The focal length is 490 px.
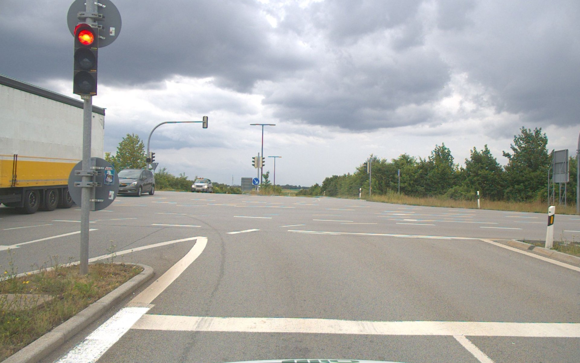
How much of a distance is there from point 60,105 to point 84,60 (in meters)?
12.4

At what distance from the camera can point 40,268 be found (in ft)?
26.1

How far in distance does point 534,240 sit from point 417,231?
10.7 ft

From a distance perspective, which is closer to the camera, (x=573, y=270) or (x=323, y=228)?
(x=573, y=270)

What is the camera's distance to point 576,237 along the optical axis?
580 inches

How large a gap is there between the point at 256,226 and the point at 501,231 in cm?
804

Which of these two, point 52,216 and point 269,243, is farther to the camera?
point 52,216

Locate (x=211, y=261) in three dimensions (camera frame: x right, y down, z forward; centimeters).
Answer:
(-150, 143, 887)

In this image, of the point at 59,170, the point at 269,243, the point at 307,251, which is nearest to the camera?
the point at 307,251

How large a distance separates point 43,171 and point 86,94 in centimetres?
1160

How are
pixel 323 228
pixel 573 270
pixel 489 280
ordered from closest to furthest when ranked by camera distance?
1. pixel 489 280
2. pixel 573 270
3. pixel 323 228

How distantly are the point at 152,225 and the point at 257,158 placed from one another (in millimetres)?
30124

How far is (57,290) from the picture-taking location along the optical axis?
17.1 ft

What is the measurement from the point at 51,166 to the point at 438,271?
47.0 feet

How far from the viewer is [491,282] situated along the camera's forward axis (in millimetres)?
7544

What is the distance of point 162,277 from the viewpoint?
7.28 meters

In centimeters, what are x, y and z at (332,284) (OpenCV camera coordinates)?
(55, 148, 713)

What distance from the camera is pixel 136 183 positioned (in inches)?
1168

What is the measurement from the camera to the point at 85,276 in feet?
21.9

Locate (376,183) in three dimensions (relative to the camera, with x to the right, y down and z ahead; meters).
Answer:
(8.15, 0.49, 48.47)

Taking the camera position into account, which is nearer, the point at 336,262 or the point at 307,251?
the point at 336,262

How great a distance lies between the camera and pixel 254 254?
9.68 meters

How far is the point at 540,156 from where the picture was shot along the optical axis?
139ft
